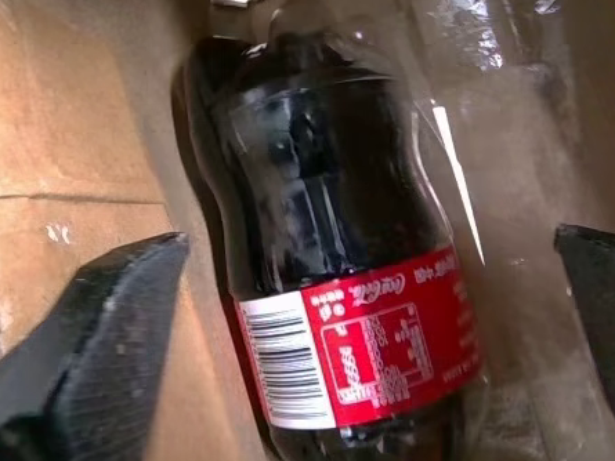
1. What distance separates the small dark cola bottle seen at column 332, row 283 from the camera?
about 11.6 cm
2. Please identify which of the spot at pixel column 129, row 338 and the spot at pixel column 333, row 174 is nearest the camera.
the spot at pixel column 129, row 338
3. Tell me the distance from the viewpoint to the spot at pixel column 90, row 42.
about 11.9 cm
4. Checking: how far is the small dark cola bottle seen at column 332, row 283 from the spot at pixel column 90, row 42?
about 7.5 cm
